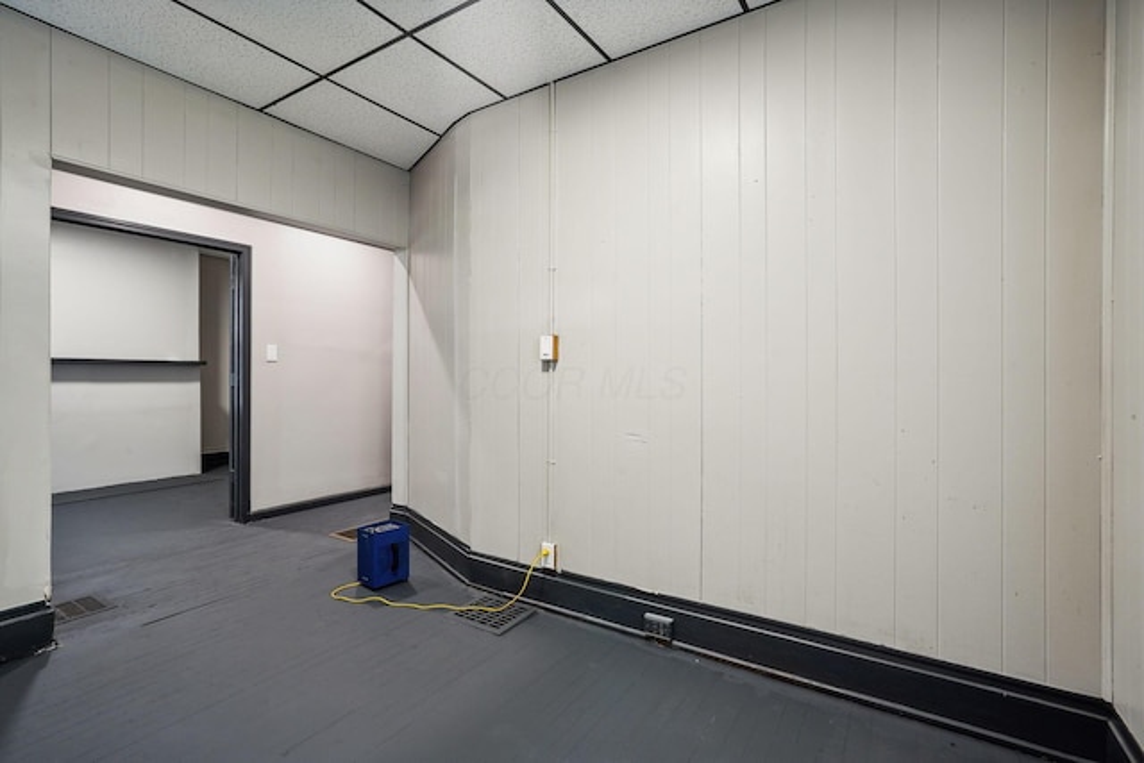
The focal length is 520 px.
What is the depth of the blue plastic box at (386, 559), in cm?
273.0
